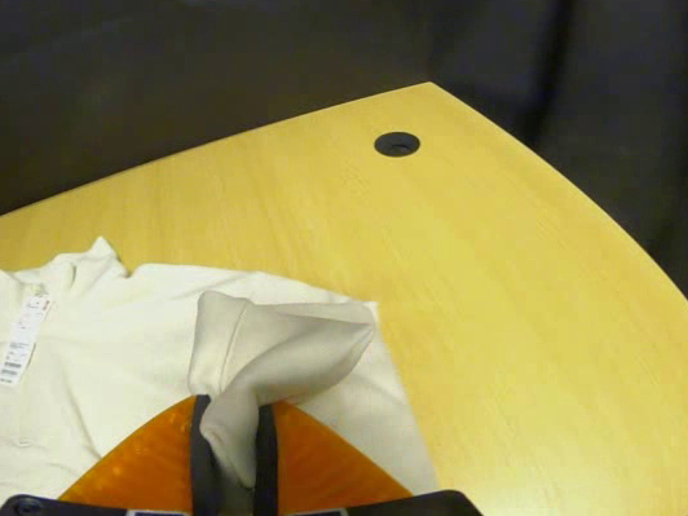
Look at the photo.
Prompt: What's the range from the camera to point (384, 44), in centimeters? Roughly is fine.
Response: 50 centimeters

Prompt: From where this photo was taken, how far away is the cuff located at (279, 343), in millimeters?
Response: 145 millimeters

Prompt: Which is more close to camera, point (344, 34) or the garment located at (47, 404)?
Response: the garment located at (47, 404)

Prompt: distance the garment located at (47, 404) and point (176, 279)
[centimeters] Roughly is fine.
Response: 17 centimeters

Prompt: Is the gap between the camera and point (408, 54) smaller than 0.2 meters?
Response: no

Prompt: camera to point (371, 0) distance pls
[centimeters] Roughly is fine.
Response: 44 centimeters

